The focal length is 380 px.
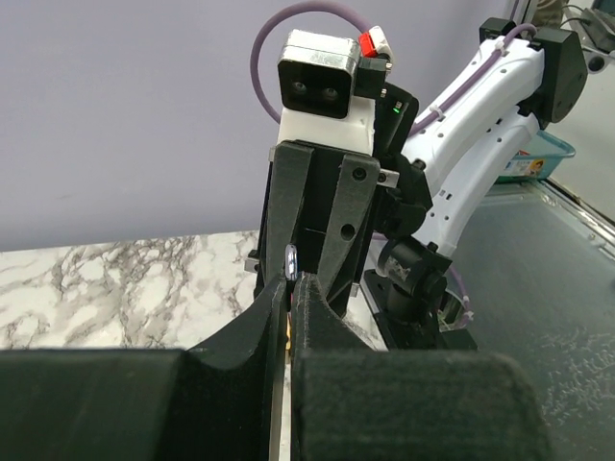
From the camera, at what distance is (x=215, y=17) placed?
0.546 meters

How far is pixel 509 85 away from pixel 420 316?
318mm

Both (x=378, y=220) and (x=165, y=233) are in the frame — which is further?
(x=165, y=233)

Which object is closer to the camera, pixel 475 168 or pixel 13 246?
pixel 475 168

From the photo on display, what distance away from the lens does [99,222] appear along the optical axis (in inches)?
27.68

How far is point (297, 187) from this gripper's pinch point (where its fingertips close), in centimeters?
7.7

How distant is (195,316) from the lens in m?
0.557

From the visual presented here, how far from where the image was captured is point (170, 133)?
2.084 ft

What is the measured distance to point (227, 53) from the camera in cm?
57.9

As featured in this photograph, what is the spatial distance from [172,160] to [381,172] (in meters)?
0.534

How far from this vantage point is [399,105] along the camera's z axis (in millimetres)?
284

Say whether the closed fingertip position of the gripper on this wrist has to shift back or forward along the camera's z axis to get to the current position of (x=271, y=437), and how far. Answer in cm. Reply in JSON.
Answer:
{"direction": "back", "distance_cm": 8.3}

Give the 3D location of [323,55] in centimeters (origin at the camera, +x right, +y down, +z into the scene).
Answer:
(0.6, -9.3, 19.3)

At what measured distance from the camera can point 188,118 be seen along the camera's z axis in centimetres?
62.6

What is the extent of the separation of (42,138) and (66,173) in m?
0.064

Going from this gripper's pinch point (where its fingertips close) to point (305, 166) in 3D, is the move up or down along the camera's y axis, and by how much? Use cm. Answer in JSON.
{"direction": "up", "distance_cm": 5.7}

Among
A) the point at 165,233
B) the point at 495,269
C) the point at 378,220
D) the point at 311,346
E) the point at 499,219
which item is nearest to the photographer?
the point at 311,346

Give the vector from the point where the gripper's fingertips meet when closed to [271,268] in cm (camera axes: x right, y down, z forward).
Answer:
(-1.4, -0.1, 5.2)

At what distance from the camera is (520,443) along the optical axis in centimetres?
2.9

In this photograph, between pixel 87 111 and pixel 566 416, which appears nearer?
pixel 566 416

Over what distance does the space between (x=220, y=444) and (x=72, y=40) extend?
25.96 inches

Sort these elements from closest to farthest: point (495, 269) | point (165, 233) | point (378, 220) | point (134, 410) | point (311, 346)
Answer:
point (134, 410) < point (311, 346) < point (378, 220) < point (495, 269) < point (165, 233)

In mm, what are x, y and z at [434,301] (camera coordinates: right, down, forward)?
(169, 89, 514)

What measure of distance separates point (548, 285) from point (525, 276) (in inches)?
1.50

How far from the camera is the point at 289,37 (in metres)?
0.198

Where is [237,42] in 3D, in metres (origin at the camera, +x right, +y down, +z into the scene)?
(-0.112, -0.295, 0.572)

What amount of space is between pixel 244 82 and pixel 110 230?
379 millimetres
